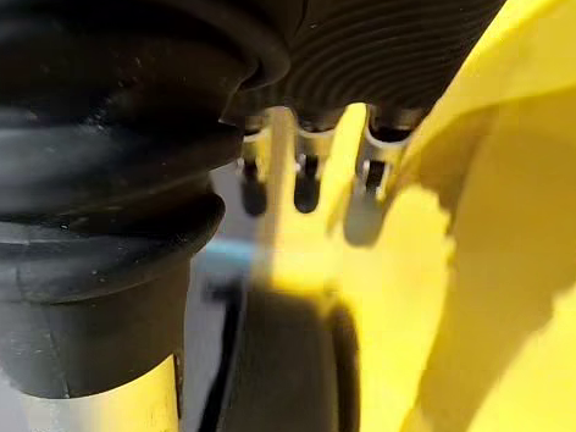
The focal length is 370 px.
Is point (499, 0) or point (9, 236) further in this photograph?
point (499, 0)

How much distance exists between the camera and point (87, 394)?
0.061 meters

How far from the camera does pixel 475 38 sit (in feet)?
0.268

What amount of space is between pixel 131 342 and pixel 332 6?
68mm

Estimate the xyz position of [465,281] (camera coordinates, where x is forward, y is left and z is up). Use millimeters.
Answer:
(152, -71, -26)

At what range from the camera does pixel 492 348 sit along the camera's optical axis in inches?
5.43

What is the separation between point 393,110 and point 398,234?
7.8cm

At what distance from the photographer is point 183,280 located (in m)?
0.070

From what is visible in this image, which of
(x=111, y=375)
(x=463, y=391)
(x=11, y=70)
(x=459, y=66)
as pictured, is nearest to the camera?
(x=11, y=70)

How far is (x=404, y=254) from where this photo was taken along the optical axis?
0.162 metres

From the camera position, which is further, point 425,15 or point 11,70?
point 425,15

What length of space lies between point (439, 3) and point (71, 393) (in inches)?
3.67

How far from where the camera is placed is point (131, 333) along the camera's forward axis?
0.061 m

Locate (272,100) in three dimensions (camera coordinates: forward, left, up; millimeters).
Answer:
(99, 4, 30)

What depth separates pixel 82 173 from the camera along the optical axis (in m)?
0.046

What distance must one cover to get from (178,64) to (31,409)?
0.223 ft

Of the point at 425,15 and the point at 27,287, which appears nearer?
the point at 27,287

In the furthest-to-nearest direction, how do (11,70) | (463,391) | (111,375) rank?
(463,391) > (111,375) > (11,70)

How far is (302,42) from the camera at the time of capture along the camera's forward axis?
0.076m

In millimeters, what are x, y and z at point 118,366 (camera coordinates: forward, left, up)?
(62, 30, -27)

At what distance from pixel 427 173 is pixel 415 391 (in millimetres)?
98

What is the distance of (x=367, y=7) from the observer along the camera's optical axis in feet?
0.223

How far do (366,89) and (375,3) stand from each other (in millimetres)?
28
